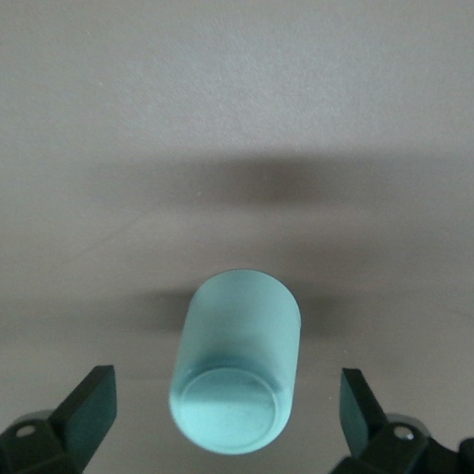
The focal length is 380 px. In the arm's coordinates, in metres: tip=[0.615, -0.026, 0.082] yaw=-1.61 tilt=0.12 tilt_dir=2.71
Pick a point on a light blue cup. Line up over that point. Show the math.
Light blue cup: pixel (231, 392)
Where the gripper would land: (232, 377)
Error right in the picture ≈ 0.000 m
Error up in the picture ≈ -0.004 m
Picture right, in the arm's axes = (cos(yaw), sin(yaw)) = (cos(-1.61), sin(-1.61)) = (-0.039, -0.999)
Picture up, in the arm's axes = (-sin(yaw), cos(yaw)) = (0.999, -0.039)
Move = error right * picture right + error up * picture up = 0.000 * (-0.039, -0.999) + (-0.004) * (0.999, -0.039) = (-0.004, 0.000) m
Target = tip + move = (0.615, -0.026) + (-0.004, 0.000) = (0.611, -0.026) m
Length of the move = sqrt((-0.004)^2 + 0.000^2) = 0.004 m
Lined up to begin with (within 0.02 m)? 0.004 < 0.02, so yes
